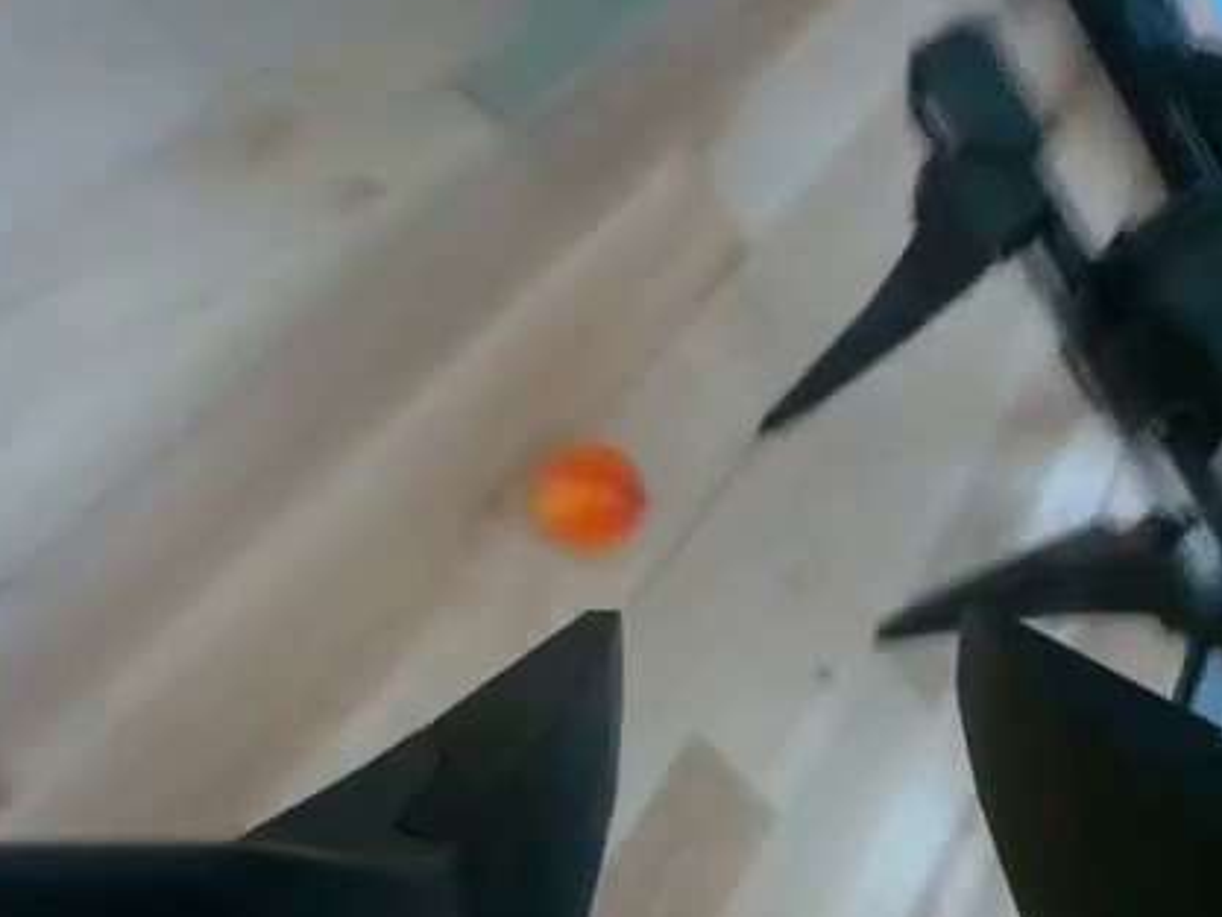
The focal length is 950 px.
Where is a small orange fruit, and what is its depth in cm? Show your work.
Position in the image: (587, 481)
Edge pixels: (531, 498), (646, 498)
Size in pixels = 646 - 531 = 115 px
Physical size ≈ 3.4 cm
Depth = focal length · physical size / size in pixels = 950 · 3.4 / 115 = 28.1 cm
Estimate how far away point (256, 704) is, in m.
0.23
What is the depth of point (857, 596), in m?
0.35
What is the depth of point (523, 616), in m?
0.27
